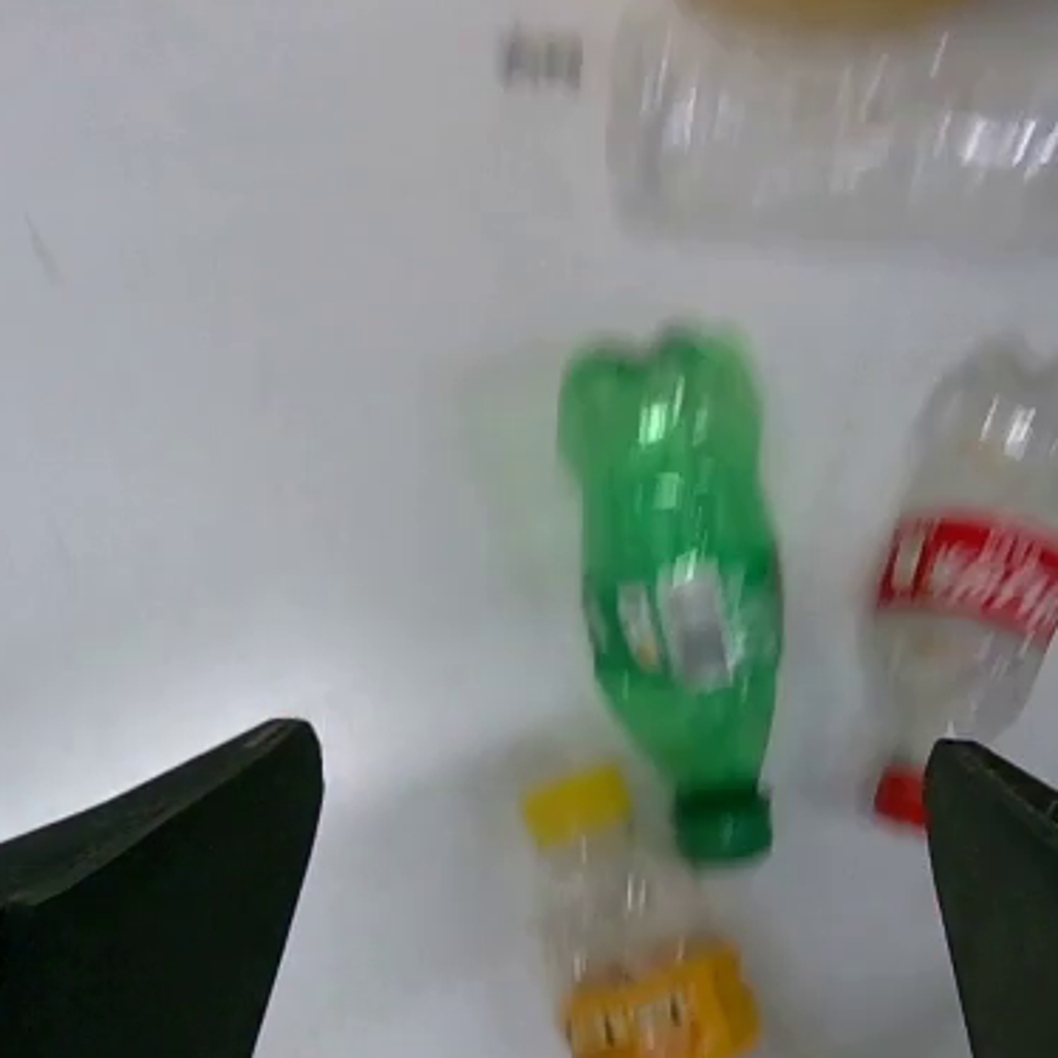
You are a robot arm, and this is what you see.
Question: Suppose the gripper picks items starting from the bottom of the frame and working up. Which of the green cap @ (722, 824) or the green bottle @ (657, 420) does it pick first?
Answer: the green cap

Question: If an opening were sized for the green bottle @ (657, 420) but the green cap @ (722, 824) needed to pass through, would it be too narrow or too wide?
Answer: too wide

